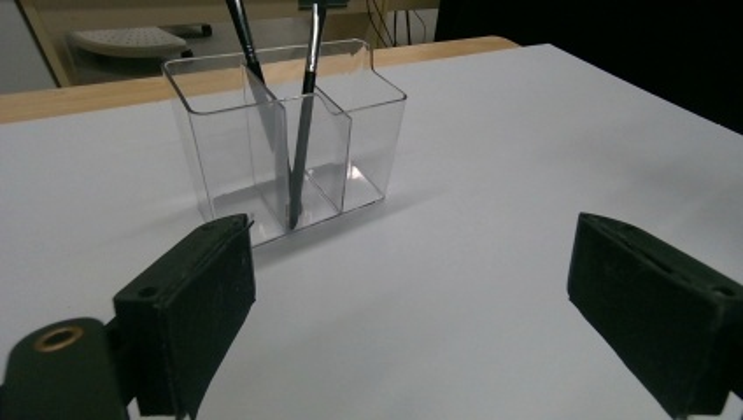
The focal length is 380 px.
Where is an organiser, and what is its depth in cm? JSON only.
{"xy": [239, 114], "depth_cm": 17.8}
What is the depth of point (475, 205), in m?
0.304
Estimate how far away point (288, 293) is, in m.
0.224
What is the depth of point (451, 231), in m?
0.279
